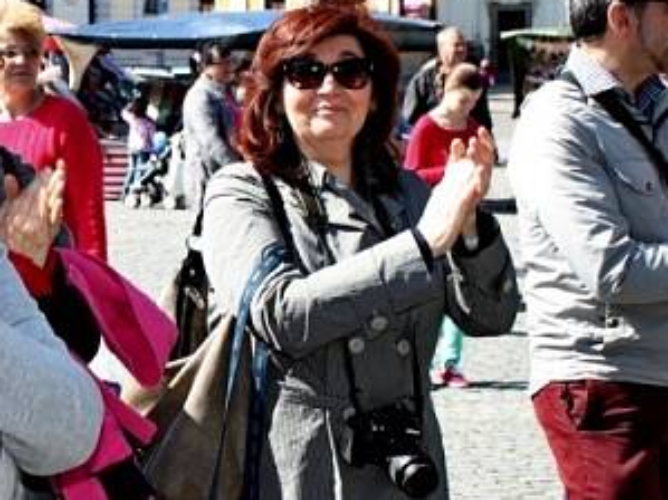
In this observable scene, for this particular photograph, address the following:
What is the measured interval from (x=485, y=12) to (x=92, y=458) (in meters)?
62.8

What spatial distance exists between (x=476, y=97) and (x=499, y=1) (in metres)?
54.4

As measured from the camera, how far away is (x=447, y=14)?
66230mm

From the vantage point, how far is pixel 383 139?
402 centimetres

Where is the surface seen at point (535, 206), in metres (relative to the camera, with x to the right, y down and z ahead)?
(0.44, -0.10, 4.52)

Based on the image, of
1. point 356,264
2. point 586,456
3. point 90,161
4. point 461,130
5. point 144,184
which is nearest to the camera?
point 356,264

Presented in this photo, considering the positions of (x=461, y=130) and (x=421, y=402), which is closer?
(x=421, y=402)

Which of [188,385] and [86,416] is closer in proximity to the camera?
[86,416]

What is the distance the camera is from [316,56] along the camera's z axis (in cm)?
389

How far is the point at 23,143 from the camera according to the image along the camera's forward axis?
632 centimetres

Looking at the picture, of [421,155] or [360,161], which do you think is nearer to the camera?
[360,161]

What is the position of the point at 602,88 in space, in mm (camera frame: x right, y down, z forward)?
(576, -350, 4461)

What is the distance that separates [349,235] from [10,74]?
102 inches

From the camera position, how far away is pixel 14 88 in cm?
629

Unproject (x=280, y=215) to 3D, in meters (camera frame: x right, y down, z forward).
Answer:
(-0.10, -0.07, 3.90)

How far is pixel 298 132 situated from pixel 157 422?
620mm

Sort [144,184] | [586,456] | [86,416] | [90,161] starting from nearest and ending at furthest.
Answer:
[86,416]
[586,456]
[90,161]
[144,184]

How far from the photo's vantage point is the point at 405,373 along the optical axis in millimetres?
3870

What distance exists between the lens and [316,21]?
12.8 ft

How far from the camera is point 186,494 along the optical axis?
150 inches

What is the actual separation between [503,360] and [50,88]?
18.6ft

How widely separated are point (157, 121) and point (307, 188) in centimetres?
2566

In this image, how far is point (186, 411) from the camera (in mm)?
3841
